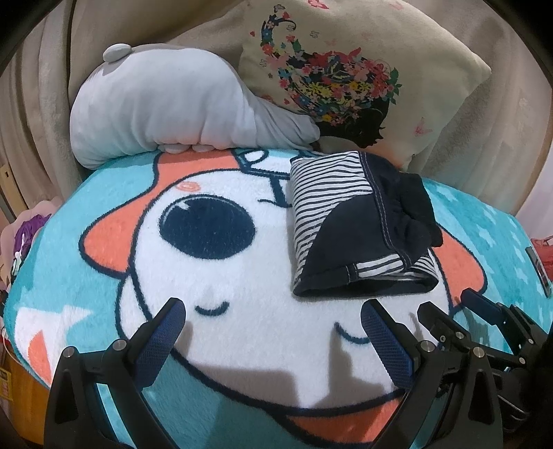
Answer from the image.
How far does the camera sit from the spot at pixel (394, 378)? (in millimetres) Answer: 64 mm.
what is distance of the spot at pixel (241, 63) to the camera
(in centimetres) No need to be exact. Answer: 24 cm.
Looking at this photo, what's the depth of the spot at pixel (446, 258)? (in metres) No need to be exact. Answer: 0.20 m.
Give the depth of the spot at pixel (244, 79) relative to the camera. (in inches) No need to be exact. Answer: 10 in.
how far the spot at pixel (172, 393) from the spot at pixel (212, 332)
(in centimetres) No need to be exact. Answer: 6 cm.
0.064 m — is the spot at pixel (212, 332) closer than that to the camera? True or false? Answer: False.
